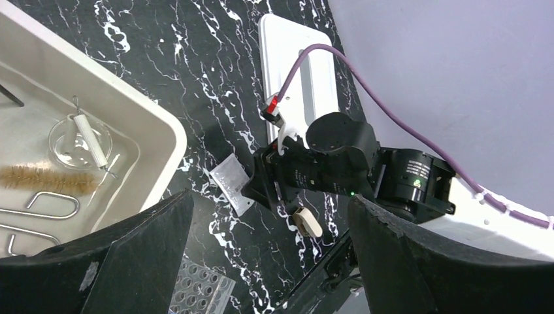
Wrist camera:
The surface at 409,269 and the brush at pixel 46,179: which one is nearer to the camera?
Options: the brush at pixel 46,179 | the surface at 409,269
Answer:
the surface at 409,269
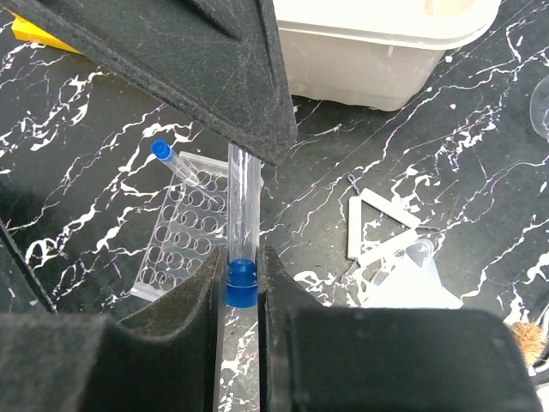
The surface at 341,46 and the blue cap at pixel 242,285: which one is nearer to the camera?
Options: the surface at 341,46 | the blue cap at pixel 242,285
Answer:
the blue cap at pixel 242,285
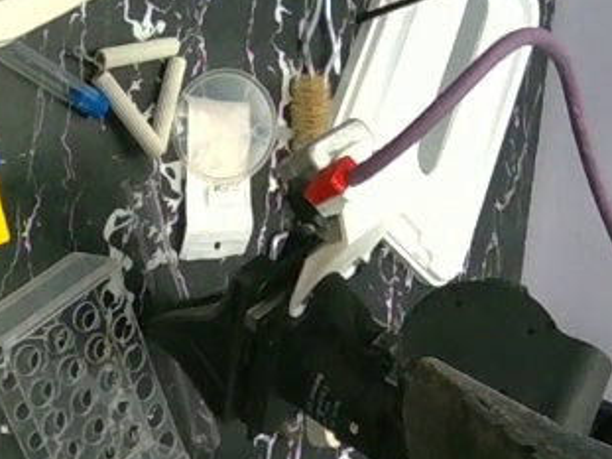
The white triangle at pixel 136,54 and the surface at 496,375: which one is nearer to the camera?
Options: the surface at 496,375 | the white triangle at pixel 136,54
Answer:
the surface at 496,375
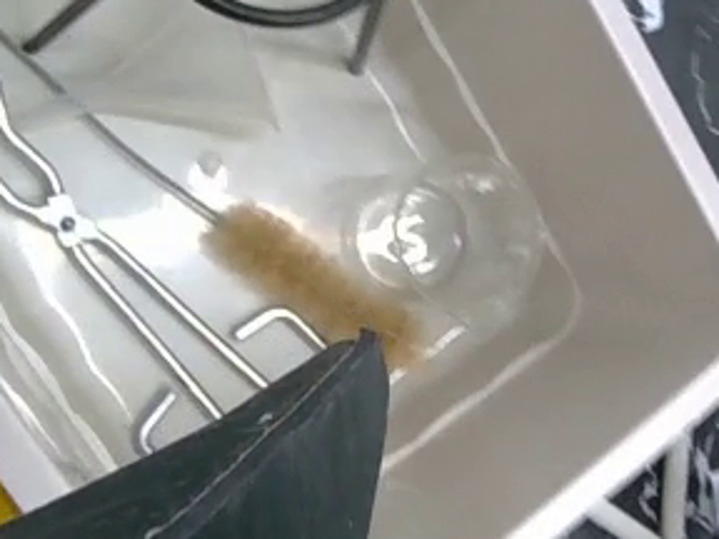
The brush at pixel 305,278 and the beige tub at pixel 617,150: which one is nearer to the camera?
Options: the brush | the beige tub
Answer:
the beige tub
